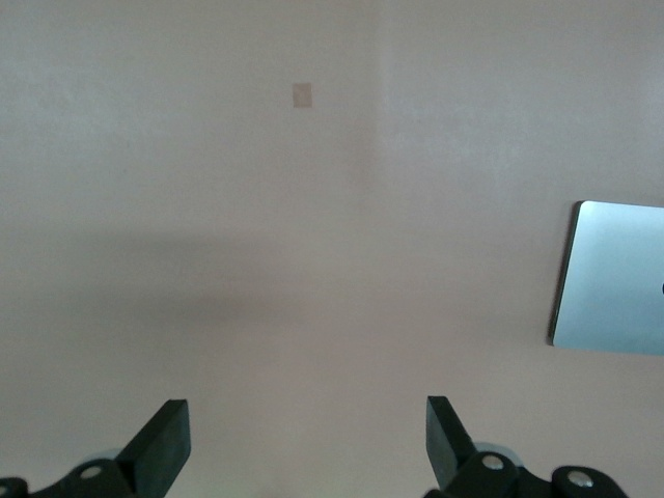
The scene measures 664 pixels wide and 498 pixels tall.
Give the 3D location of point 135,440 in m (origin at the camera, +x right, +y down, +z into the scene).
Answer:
(-0.059, 0.056, 0.118)

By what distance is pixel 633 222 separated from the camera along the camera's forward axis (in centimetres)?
54.3

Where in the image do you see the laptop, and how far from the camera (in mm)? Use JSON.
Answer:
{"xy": [611, 279], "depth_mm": 558}

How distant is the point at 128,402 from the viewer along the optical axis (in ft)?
1.93

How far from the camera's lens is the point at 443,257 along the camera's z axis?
55.5 cm

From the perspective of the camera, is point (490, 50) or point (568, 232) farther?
point (568, 232)

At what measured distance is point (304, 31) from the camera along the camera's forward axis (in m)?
0.50

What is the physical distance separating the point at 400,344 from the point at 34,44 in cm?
61.4

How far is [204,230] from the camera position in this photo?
54.2 centimetres

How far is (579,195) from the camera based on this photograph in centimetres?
54.1

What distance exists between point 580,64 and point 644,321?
368 mm

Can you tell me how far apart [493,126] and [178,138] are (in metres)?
0.41

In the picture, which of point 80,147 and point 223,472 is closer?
point 80,147

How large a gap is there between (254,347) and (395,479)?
30.5 centimetres

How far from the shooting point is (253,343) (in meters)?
0.57

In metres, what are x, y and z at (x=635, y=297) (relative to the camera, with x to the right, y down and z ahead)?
(0.425, 0.062, 0.564)

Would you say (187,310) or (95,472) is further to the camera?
(187,310)

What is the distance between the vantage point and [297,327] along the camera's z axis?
570 mm
